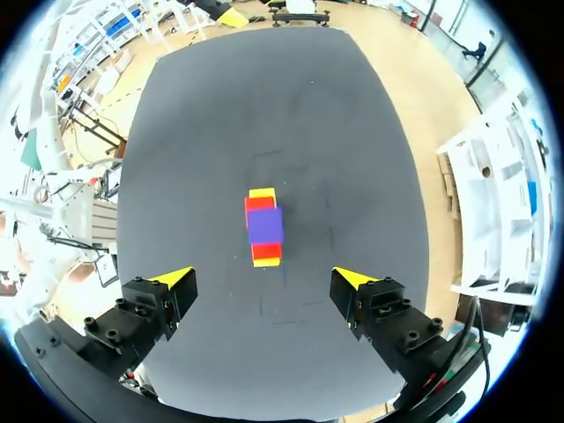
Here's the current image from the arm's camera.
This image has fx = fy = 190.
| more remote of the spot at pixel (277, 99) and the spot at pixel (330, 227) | spot at pixel (277, 99) |
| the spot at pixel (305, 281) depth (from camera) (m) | 0.29 |
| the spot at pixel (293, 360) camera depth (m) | 0.26 |
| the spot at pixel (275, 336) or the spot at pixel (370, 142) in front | spot at pixel (275, 336) |
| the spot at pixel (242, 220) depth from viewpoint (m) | 0.31 |
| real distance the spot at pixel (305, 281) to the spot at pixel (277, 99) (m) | 0.36 |
